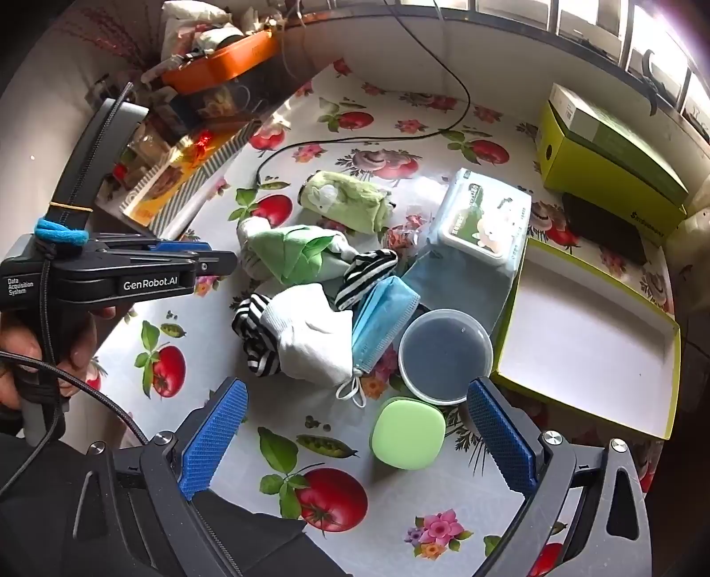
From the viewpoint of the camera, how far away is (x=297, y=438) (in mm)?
231

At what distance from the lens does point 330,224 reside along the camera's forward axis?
32.8 centimetres

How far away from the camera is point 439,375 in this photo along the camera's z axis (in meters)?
0.182

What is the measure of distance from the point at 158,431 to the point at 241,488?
138mm

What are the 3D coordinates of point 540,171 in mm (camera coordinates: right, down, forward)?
(297, -207, 324)

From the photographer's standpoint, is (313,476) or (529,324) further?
(529,324)

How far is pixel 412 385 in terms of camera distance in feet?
0.597

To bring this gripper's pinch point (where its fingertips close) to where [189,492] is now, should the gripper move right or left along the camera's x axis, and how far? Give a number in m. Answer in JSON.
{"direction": "left", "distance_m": 0.049}

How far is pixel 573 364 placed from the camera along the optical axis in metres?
0.209

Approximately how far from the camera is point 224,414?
88 millimetres

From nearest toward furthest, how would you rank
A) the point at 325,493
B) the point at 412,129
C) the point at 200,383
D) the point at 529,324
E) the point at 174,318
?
the point at 325,493
the point at 529,324
the point at 200,383
the point at 174,318
the point at 412,129

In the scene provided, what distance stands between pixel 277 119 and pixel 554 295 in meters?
0.511

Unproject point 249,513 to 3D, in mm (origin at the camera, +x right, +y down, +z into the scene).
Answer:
(-106, 213, 198)

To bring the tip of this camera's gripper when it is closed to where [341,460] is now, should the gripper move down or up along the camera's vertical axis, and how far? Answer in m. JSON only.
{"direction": "down", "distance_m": 0.108}

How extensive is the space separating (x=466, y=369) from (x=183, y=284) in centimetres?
19.0

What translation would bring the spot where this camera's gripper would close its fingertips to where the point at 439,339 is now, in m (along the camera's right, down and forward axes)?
(0.061, -0.009, 0.062)

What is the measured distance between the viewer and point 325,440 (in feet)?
0.745

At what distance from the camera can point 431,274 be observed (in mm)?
233

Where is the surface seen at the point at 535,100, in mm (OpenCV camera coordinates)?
(334, -373, 315)

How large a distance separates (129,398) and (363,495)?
1.100ft

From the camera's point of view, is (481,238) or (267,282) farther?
(267,282)

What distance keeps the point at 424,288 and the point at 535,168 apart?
0.318 m

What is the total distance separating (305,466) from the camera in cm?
21.8

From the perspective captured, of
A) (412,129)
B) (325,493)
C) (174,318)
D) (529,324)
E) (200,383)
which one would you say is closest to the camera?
(325,493)

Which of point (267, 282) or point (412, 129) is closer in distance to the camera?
point (267, 282)

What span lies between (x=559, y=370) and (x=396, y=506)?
204 millimetres

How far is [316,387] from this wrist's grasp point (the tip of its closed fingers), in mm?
133
